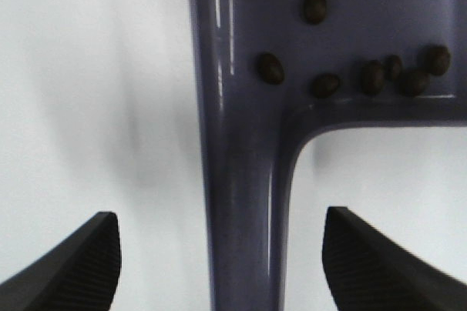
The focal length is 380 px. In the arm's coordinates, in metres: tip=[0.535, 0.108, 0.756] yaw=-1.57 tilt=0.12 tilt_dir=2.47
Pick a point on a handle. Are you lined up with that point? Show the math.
Handle: at (240, 223)
Going straight down, the gripper lands at: (223, 189)
Error right in the picture ≈ 0.007 m
Error up in the picture ≈ -0.015 m
Picture right, in the arm's axes = (cos(yaw), sin(yaw)) = (cos(-1.57), sin(-1.57)) = (0.001, -1.000)
Picture up, in the arm's axes = (-sin(yaw), cos(yaw)) = (1.000, 0.001)
Move = error right × picture right + error up × picture up = 0.007 × (0.001, -1.000) + (-0.015) × (1.000, 0.001) = (-0.015, -0.007) m
Target = tip + move = (0.535, 0.108) + (-0.015, -0.007) = (0.520, 0.101) m
Distance to move = √((-0.015)² + (-0.007)²) = 0.017 m
Lined up (within 0.02 m)? 0.017 < 0.02, so yes
